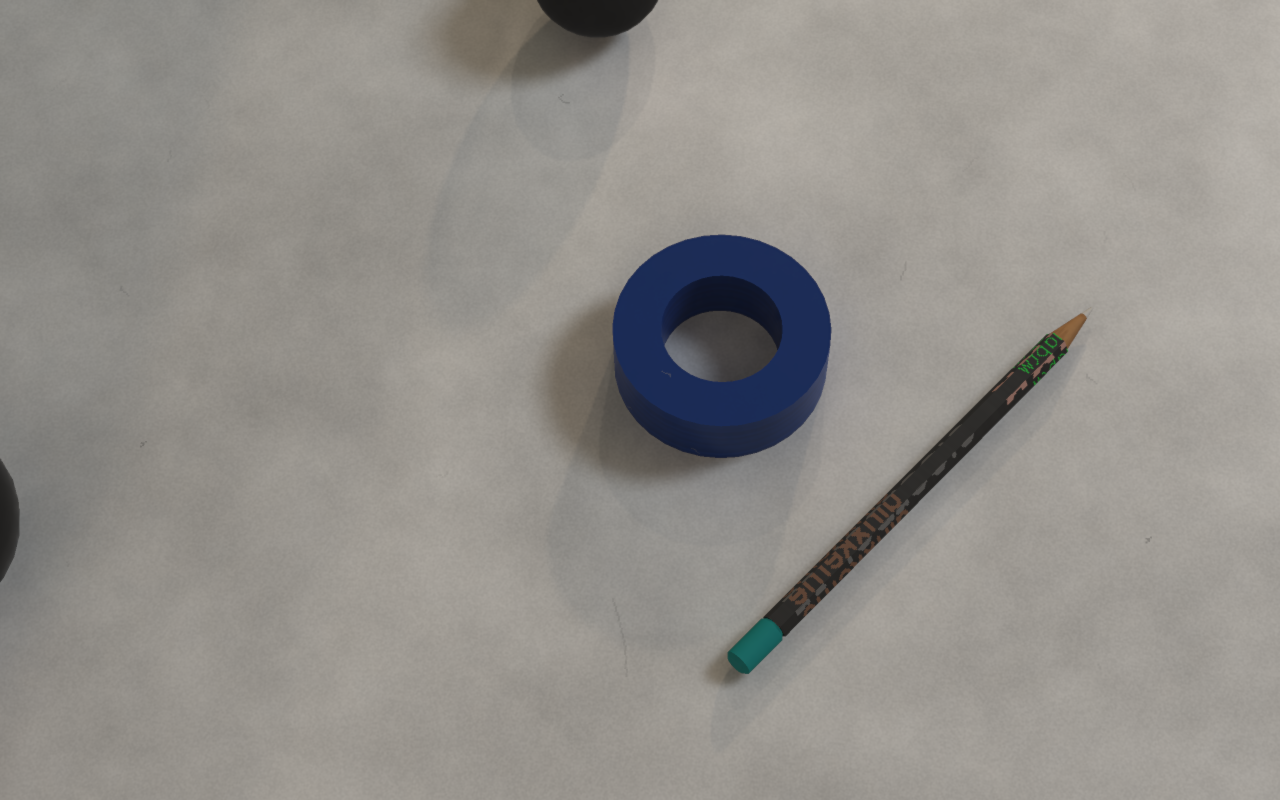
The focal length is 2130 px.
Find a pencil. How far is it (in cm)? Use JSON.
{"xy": [902, 497], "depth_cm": 55.0}
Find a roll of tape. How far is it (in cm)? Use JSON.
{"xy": [734, 288], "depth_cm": 57.3}
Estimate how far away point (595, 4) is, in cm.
59.9
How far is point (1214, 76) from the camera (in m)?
0.618
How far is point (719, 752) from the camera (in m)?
0.527
